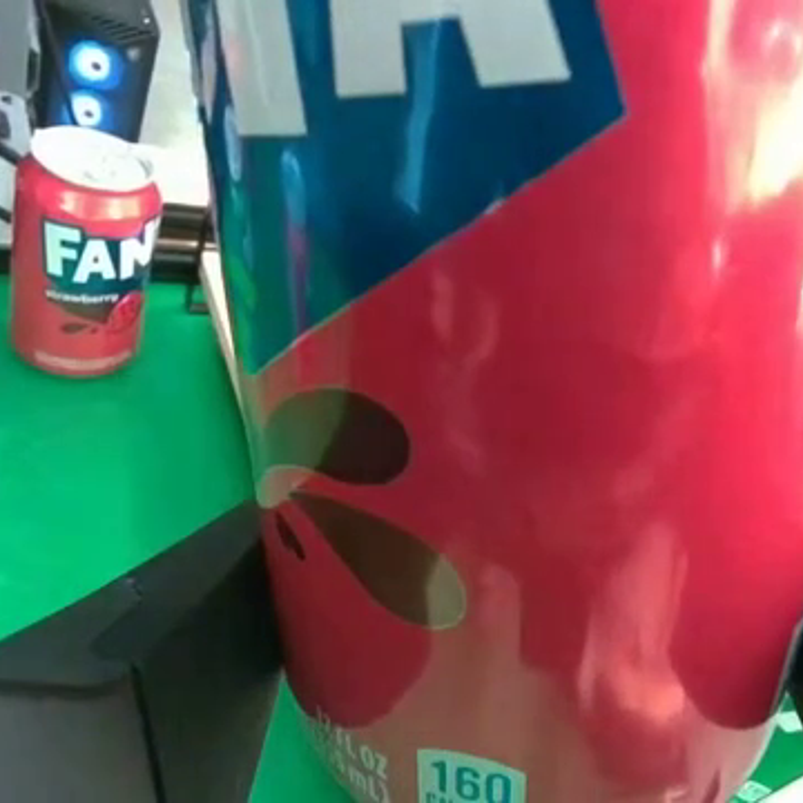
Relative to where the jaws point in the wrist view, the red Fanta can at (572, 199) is 50 millimetres up.
